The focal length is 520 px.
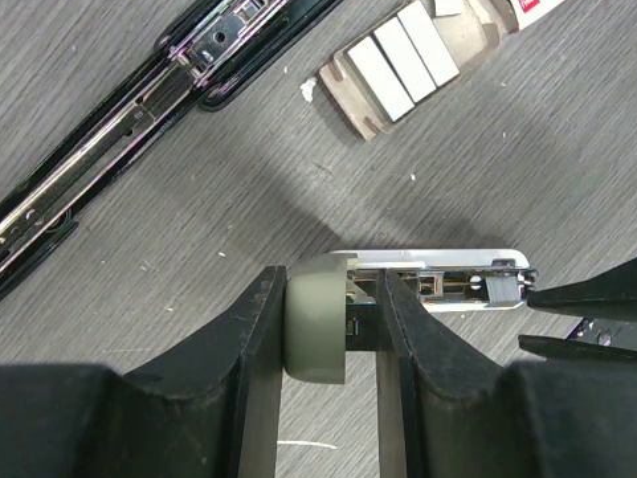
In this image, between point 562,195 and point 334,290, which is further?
point 562,195

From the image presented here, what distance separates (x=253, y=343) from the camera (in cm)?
9.1

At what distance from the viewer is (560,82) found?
24.4cm

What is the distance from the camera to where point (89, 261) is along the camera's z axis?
0.747ft

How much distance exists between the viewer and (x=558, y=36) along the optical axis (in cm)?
23.8

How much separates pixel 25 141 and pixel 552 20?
0.782 ft

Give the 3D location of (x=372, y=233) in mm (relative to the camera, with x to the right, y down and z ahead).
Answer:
(26, -3, 246)

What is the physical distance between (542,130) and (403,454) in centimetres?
21.7

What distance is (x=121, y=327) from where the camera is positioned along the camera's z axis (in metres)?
0.237

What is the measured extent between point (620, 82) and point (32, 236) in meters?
0.273

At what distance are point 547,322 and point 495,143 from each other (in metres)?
0.102

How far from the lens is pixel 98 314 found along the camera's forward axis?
0.767 feet

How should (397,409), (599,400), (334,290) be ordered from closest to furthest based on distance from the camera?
(599,400) → (397,409) → (334,290)

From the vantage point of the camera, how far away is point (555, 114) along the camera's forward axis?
24.7cm

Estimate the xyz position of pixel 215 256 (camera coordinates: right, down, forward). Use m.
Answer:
(-0.046, 0.008, 0.236)

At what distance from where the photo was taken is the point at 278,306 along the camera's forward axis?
11.8 centimetres

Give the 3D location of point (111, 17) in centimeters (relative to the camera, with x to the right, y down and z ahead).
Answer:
(-8.3, -8.8, 20.6)

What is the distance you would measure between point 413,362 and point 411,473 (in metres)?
0.018

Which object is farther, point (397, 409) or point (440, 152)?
point (440, 152)

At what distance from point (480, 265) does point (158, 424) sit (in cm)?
20.6

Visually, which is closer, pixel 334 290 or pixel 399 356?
pixel 399 356

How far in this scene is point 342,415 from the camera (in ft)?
0.875

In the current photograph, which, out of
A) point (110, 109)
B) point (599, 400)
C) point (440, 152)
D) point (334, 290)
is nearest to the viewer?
point (599, 400)
